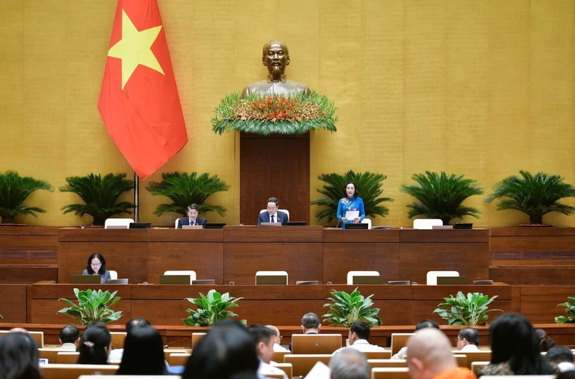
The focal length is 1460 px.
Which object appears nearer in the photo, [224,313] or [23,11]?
[224,313]

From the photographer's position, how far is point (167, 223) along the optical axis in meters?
24.7

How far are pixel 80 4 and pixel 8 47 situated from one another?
56.3 inches

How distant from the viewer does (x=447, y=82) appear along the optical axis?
82.1ft

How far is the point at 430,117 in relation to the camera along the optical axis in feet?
82.1

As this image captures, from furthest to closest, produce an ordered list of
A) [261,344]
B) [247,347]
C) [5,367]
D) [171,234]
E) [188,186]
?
[188,186] → [171,234] → [261,344] → [5,367] → [247,347]

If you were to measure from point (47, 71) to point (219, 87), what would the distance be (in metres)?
2.96

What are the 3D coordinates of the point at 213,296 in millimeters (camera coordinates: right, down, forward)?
(-775, 1123, 15383)

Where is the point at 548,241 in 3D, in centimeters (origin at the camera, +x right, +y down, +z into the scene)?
(403, 81, 2262)

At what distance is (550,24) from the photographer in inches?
981

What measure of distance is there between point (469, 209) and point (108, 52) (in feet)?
21.3

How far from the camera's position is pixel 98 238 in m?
19.4

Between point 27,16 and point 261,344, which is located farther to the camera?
point 27,16

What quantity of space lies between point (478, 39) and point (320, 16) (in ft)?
8.93

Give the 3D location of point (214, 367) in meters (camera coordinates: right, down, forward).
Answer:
(-0.19, 0.47, 3.84)

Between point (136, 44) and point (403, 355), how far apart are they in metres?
14.1

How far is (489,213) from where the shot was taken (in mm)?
24625

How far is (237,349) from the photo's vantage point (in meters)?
3.90

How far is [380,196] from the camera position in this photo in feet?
81.1

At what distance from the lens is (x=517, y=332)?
6.57 m

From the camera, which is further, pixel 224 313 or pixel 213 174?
pixel 213 174

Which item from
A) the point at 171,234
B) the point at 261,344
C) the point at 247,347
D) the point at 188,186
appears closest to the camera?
the point at 247,347

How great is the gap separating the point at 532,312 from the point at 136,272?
5254mm
